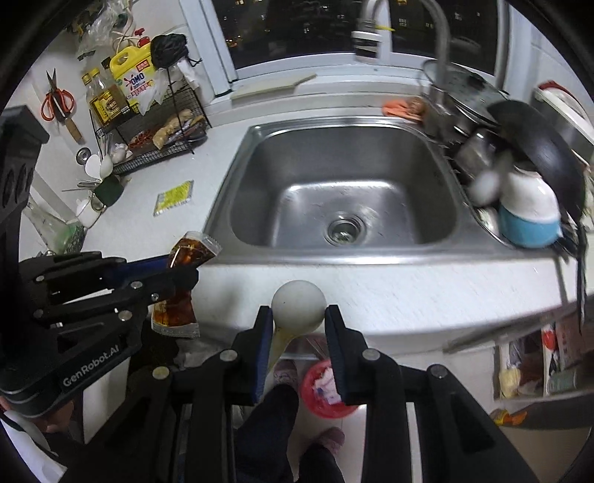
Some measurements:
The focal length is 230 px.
the spot at (352, 78) depth (from camera) - 489 millimeters
front-most of the white spoon at pixel (298, 303), the spot at (240, 264) - the white spoon at pixel (298, 303)
dist the spot at (345, 85) to the white spoon at pixel (298, 303) - 638 millimeters
the spot at (286, 304) observed depth - 128 millimeters
